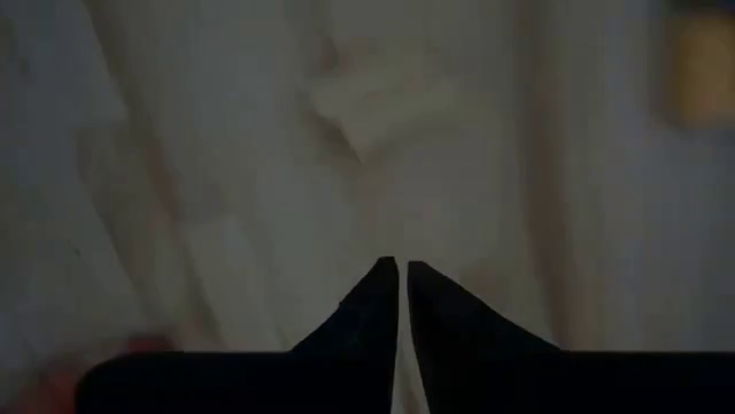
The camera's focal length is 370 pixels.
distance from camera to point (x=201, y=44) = 22 centimetres
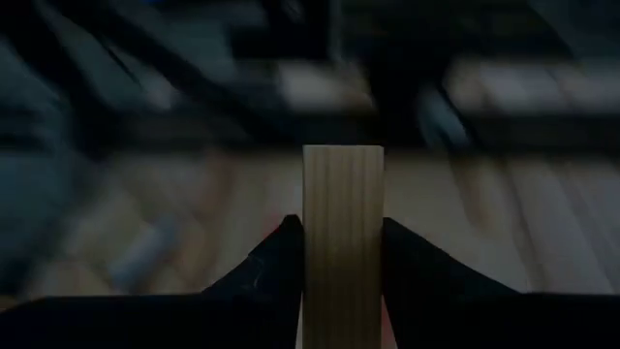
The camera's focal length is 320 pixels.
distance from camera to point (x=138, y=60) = 30 centimetres
